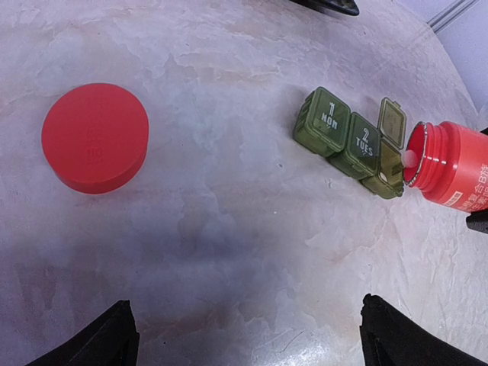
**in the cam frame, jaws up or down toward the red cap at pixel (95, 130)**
Up.

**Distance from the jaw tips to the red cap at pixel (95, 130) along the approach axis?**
Around 42 millimetres.

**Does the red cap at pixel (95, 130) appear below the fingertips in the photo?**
No.

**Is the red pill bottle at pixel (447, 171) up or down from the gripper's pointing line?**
Up.

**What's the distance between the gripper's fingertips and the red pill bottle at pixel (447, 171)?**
Around 126 millimetres.

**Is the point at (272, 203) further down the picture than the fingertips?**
No.

